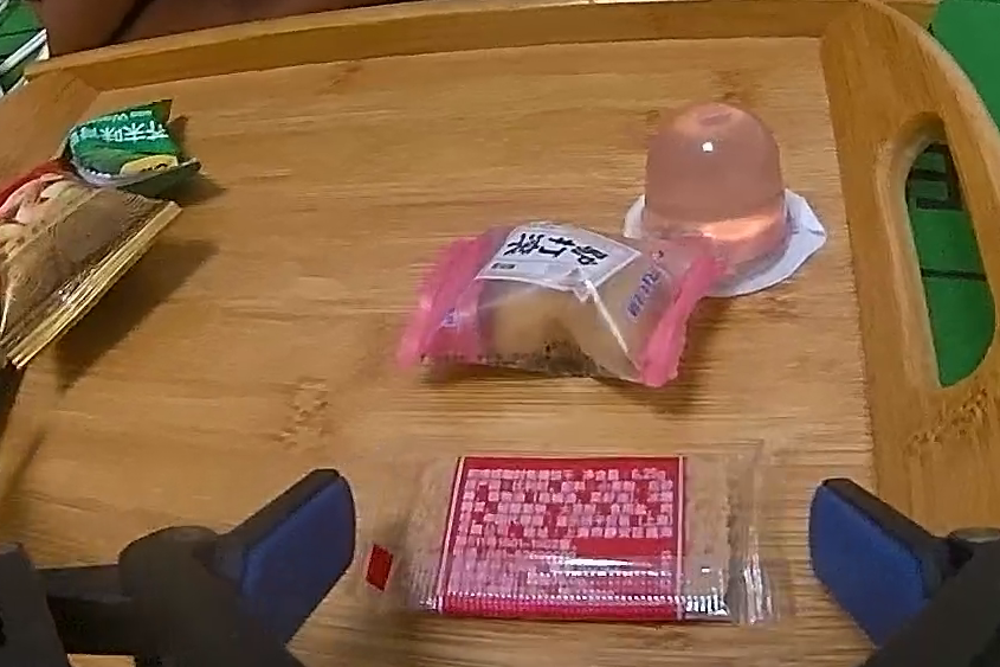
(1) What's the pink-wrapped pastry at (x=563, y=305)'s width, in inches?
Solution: Best guess: 1.3 in.
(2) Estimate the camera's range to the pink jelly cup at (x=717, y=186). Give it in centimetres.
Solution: 20.7 cm from the camera.
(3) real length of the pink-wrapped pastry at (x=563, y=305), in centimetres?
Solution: around 6.5 cm
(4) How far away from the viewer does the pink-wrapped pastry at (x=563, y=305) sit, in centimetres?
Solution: That's 18.9 cm.
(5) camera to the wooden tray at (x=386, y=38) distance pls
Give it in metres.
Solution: 0.309 m or so.
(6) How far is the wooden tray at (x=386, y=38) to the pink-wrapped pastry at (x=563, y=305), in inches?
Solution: Around 6.5 in.
